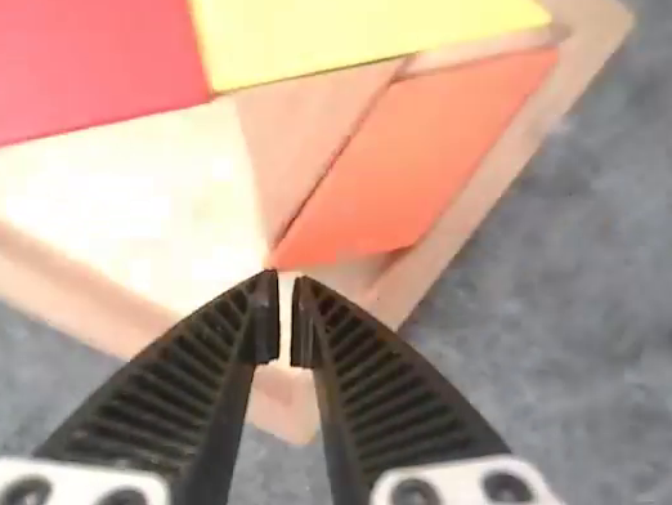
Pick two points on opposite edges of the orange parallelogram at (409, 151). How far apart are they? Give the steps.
Actual span ~ 2.8 cm
Edge pixels: (362, 115), (460, 190)
Span in pixels = sqrt((460 - 362)**2 + (190 - 115)**2) = 123 px
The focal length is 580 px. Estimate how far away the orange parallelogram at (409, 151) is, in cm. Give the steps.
Distance = focal length * actual span / span in pixels = 580 * 2.8 / 123 = 13.2 cm
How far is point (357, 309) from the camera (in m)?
0.108
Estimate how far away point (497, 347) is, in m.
0.150
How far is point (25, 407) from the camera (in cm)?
14.6
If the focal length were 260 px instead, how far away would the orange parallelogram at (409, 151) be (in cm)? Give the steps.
Distance = focal length * actual span / span in pixels = 260 * 2.8 / 123 = 5.9 cm
